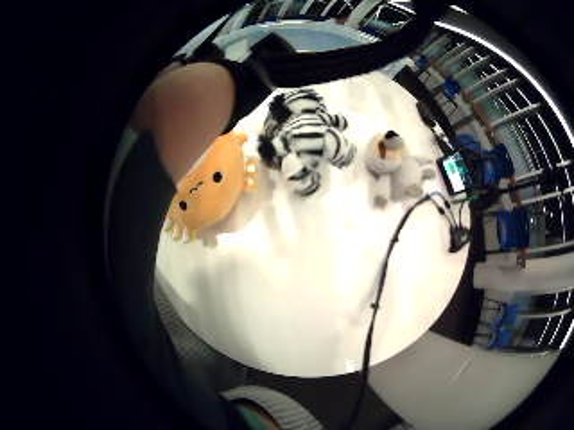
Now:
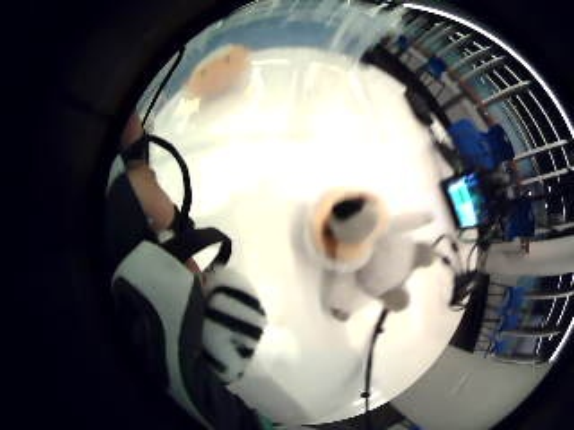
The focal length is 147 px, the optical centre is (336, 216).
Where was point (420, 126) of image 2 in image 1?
[425, 125]
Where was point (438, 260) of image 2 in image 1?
[435, 209]
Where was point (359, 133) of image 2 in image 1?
[383, 119]
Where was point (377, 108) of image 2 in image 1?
[395, 109]
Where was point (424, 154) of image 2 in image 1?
[426, 143]
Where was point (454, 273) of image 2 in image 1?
[449, 224]
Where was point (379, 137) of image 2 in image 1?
[394, 124]
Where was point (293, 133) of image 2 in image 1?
[347, 110]
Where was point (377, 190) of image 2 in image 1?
hidden
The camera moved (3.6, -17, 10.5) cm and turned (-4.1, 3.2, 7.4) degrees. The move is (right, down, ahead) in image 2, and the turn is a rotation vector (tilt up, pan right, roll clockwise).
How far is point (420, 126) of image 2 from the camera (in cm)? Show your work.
Match in image 1: (425, 125)
Lens distortion: too large to triangulate
Depth by eye ≈ 31.4 cm
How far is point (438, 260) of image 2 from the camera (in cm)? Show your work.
Match in image 1: (435, 209)
Lens distortion: too large to triangulate
Depth by eye ≈ 23.9 cm
